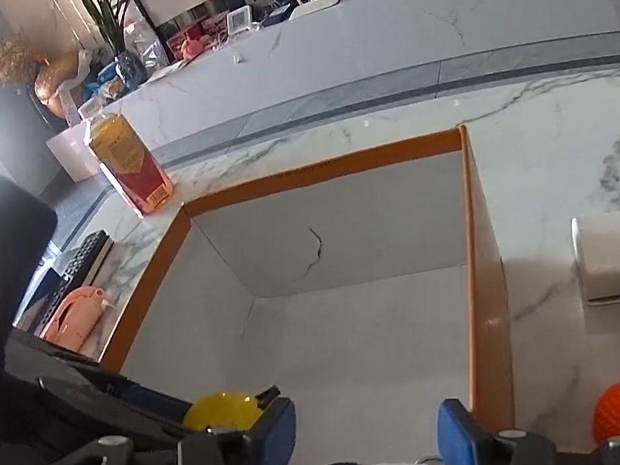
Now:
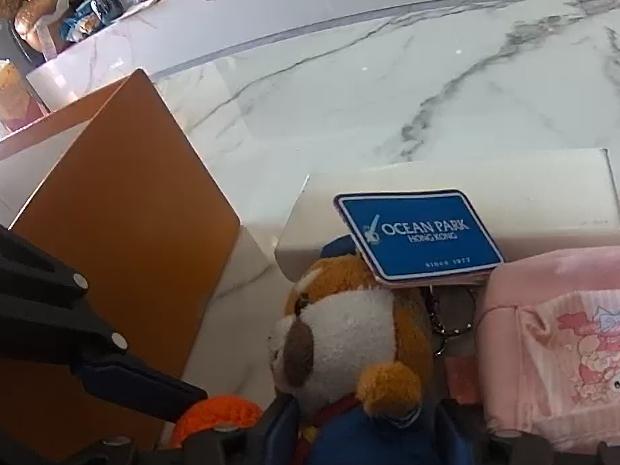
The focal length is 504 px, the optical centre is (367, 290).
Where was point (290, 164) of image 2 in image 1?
[517, 211]
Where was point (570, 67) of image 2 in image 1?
out of view
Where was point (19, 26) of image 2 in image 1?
[40, 91]
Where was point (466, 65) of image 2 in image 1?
out of view
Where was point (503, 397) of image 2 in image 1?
out of view
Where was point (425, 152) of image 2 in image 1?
out of view
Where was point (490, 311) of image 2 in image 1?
out of view
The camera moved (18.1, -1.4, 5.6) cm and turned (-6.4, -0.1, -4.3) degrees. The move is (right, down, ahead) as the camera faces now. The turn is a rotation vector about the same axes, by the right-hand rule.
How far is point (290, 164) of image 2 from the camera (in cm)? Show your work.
In image 1: (517, 211)
Lens distortion: too large to triangulate
Depth by eye ≈ 33.0 cm
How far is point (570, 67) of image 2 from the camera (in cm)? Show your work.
In image 1: out of view, so can't triangulate
Depth by eye ≈ 30.7 cm
